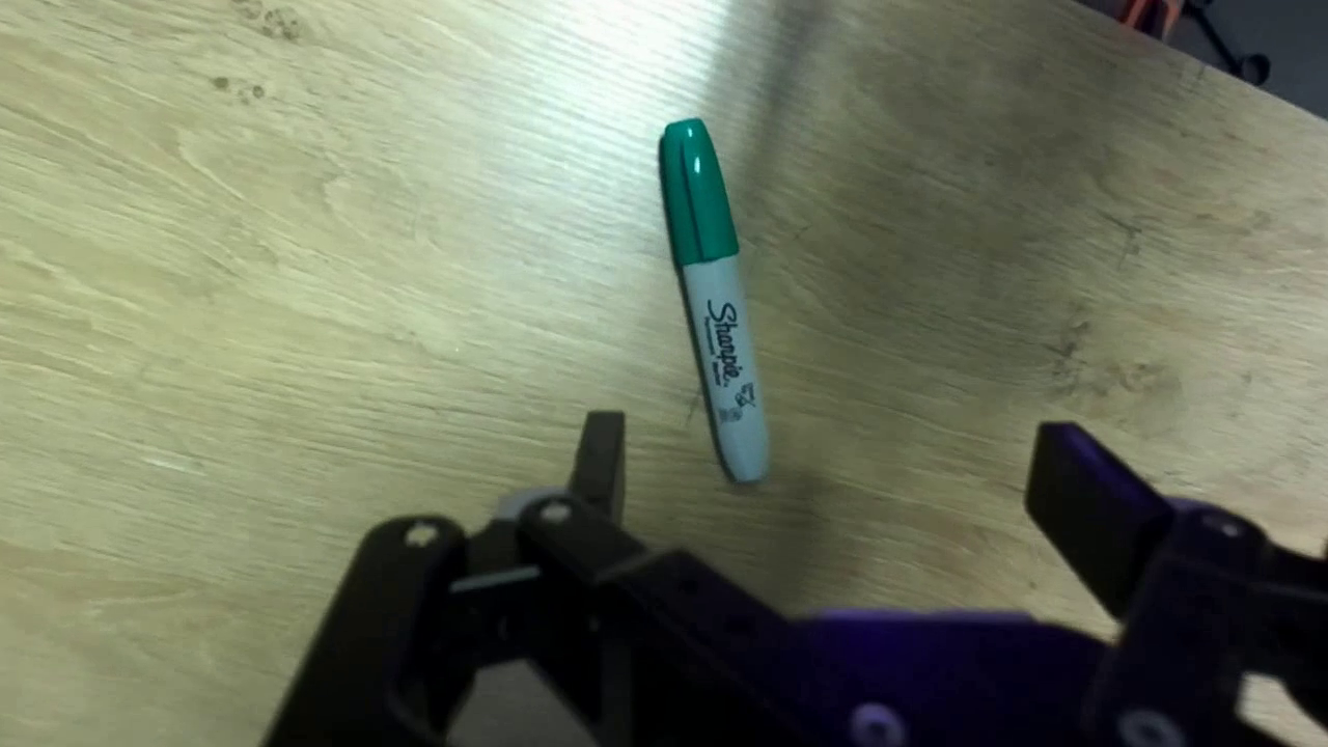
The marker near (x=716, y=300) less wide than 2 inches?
Yep
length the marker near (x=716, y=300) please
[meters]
It measures roughly 0.141 meters.
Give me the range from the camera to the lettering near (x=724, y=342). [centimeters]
29.2 centimeters, roughly.
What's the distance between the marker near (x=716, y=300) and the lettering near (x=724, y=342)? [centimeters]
It's about 1.7 centimeters.
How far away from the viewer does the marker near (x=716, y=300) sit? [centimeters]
Depth: 29.0 centimeters.
